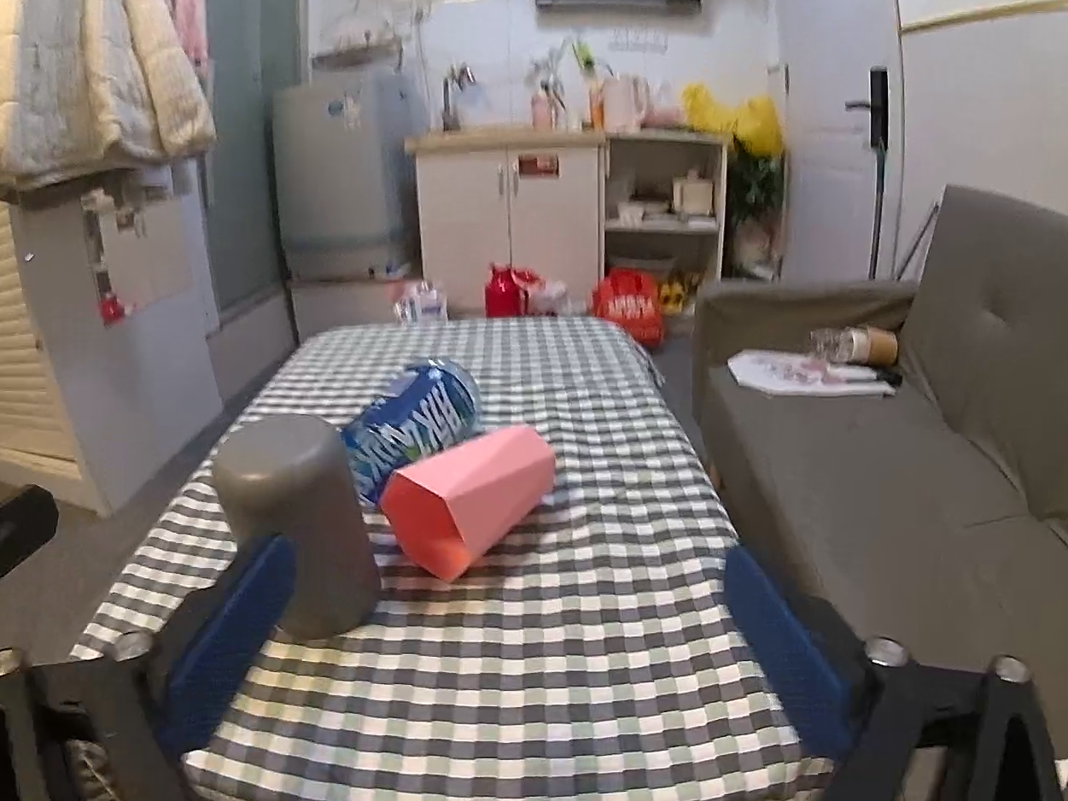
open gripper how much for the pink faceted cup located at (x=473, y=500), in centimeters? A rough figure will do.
6 centimeters
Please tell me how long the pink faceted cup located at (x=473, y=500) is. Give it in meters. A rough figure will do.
0.11 meters
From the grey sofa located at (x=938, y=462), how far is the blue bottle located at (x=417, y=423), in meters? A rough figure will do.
0.85 meters
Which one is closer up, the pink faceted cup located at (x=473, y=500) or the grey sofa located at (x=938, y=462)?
The pink faceted cup
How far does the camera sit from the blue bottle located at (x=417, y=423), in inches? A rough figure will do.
13 inches
